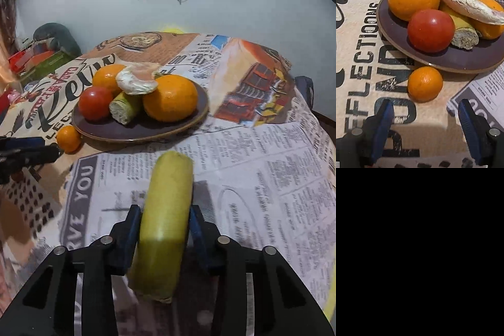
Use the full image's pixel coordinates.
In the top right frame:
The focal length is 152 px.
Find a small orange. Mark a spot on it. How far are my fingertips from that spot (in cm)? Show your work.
Where the fingertips would meet: pixel (426, 103), depth ≈ 13.1 cm
Small orange: pixel (425, 83), depth ≈ 13.1 cm
Ahead = object depth - fingertip depth = 13.1 - 13.1 = 0.0 cm
Right of the fingertips ≈ -0.1 cm
Down from the fingertips ≈ -1.8 cm
Straight-line distance = √(ahead² + right² + down²) = √(0.0² + (-0.1)² + (-1.8)²) = 1.8 cm
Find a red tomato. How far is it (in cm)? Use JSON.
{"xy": [431, 29], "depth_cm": 14.1}
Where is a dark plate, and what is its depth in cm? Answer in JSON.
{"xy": [474, 63], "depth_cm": 16.8}
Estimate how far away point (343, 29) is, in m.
0.175
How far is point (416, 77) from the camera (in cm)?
13.3
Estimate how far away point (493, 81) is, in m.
0.174
